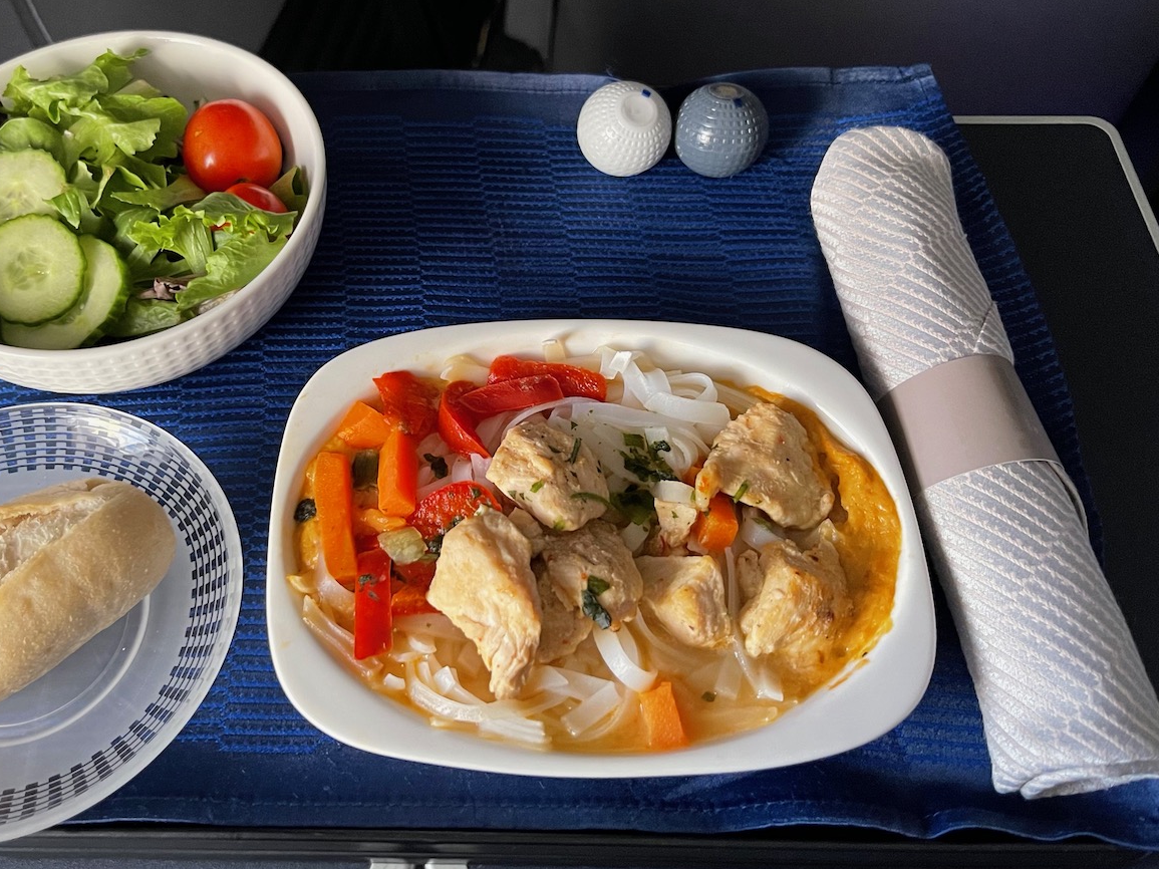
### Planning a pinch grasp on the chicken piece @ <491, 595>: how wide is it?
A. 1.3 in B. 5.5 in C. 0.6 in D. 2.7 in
A. 1.3 in

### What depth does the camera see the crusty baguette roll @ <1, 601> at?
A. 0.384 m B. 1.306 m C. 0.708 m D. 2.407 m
A. 0.384 m

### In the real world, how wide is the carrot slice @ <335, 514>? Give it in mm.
12 mm

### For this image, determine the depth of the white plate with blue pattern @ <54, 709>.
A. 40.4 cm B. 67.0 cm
A. 40.4 cm

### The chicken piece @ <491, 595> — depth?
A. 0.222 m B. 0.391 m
B. 0.391 m

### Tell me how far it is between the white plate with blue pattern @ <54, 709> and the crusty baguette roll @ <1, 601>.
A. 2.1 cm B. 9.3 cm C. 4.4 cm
C. 4.4 cm

